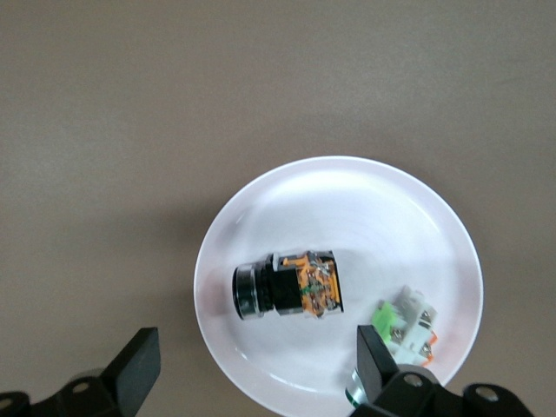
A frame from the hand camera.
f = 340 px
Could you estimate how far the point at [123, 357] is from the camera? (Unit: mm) Depth: 122 millimeters.
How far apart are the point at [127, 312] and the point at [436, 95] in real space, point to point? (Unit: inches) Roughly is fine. Looks like 10 inches.
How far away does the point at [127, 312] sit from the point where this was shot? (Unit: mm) That's 252 millimeters.
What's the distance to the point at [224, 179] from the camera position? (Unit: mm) The camera is 230 millimeters from the point at [224, 179].
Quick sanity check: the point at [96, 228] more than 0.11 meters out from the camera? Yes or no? Yes.
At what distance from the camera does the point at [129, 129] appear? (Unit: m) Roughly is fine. Maybe 0.23 meters.
